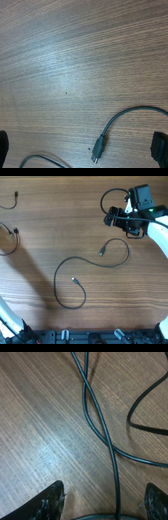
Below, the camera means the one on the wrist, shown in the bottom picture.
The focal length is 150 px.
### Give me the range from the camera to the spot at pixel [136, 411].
6.1 inches

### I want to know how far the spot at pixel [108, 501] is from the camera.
5.0 inches

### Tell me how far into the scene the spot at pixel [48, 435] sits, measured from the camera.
5.7 inches

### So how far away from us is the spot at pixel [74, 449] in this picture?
5.5 inches

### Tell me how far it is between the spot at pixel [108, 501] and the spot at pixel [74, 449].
2.1 inches

